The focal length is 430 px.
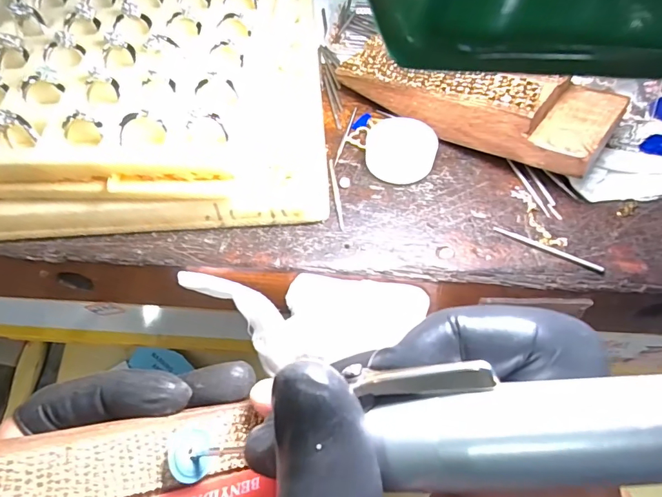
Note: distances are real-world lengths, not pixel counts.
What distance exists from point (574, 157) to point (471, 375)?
0.411 feet

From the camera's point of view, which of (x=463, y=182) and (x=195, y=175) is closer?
(x=195, y=175)

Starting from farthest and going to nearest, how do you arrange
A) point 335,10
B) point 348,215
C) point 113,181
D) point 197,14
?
point 335,10 > point 197,14 > point 348,215 > point 113,181

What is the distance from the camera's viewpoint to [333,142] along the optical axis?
0.723 feet

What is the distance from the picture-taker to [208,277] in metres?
0.173

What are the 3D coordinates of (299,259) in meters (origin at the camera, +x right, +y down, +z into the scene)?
(-0.013, 0.004, 0.182)

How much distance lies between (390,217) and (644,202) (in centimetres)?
11.2

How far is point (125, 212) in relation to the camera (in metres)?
0.181

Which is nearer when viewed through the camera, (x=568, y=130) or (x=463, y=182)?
(x=568, y=130)

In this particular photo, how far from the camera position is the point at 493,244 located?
0.183 m

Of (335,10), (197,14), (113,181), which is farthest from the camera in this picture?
(335,10)

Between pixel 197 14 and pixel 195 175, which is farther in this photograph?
pixel 197 14

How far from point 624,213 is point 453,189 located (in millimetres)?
73

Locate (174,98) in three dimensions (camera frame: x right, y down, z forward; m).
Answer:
(-0.067, -0.064, 0.185)

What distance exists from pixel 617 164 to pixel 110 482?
235 millimetres

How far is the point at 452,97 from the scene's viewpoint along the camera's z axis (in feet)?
0.633

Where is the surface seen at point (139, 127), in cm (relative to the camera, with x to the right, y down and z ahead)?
(-7.8, -4.9, 17.5)

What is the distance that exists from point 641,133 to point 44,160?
0.266 m

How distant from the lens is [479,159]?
0.691 feet

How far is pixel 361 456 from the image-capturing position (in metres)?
0.089

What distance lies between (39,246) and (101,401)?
0.081m

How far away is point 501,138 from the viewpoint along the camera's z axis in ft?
0.622

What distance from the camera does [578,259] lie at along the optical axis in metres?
0.176
